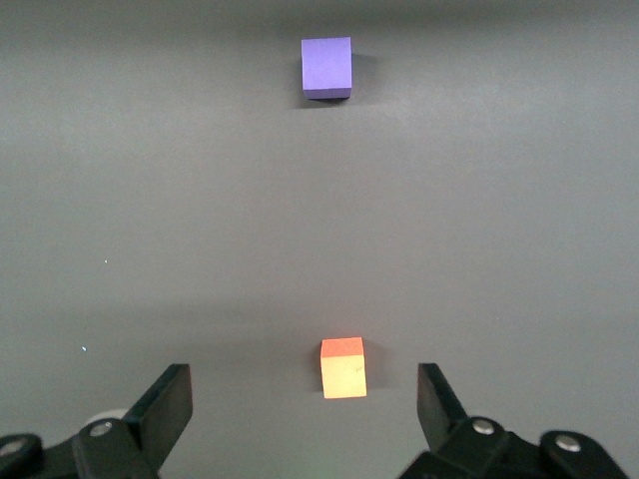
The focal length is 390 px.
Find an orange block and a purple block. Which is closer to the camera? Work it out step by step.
Orange block: pixel (342, 367), depth ≈ 53.6 cm
Purple block: pixel (325, 67), depth ≈ 47.7 cm
Comparison: 47.7 < 53.6
Closer to the camera: purple block
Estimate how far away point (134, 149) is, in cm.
55.6
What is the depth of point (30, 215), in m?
0.578
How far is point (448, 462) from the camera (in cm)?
8.8
